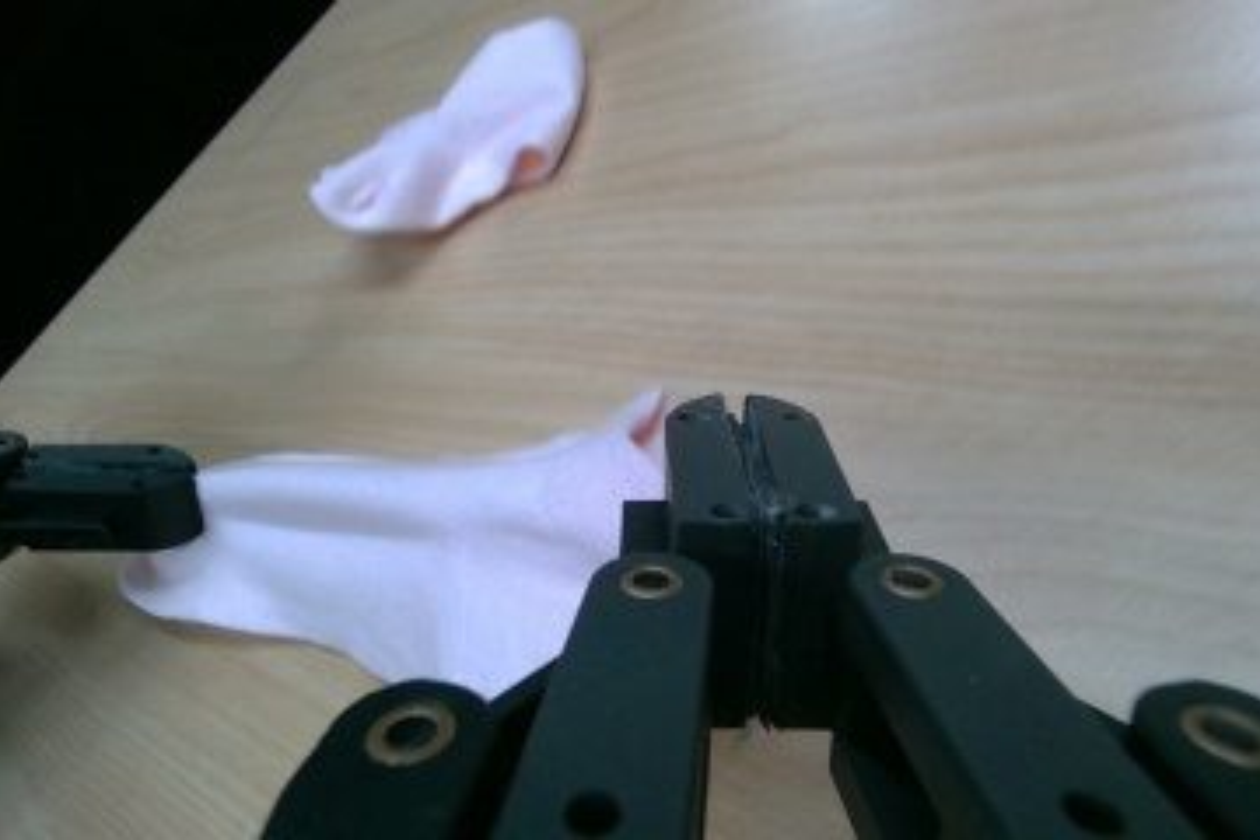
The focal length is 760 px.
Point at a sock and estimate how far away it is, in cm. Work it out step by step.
Pixel: (481, 145)
Edge pixels: (365, 231), (580, 58)
Apparent span = √((580 - 365)² + (231 - 58)²) = 276 px
True span ≈ 10.3 cm
Distance = focal length · true span / apparent span = 760 · 10.3 / 276 = 28.4 cm
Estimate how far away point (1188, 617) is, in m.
0.106
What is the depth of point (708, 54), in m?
0.261
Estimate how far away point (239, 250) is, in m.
0.372
